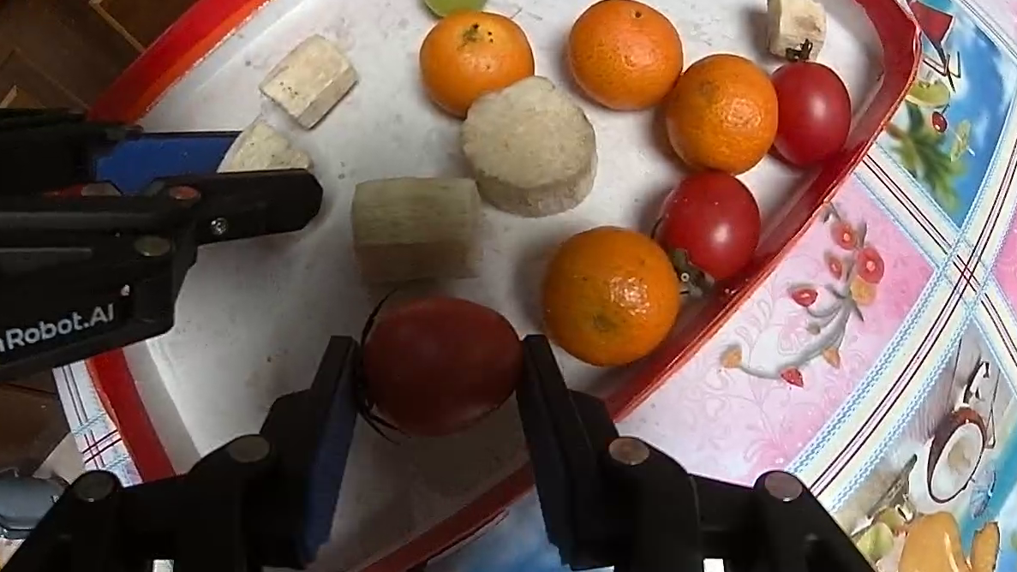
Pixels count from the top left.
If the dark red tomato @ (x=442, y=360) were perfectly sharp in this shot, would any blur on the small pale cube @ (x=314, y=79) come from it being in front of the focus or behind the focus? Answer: Behind the focus
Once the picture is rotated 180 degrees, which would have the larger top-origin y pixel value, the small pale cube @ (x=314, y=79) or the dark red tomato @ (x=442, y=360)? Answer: The small pale cube
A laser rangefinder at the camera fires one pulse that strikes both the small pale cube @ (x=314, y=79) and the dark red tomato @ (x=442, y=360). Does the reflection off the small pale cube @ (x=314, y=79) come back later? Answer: Yes
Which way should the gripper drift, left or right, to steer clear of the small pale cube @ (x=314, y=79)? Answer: Right
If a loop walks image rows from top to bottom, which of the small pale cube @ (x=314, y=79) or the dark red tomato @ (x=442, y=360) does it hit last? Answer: The dark red tomato
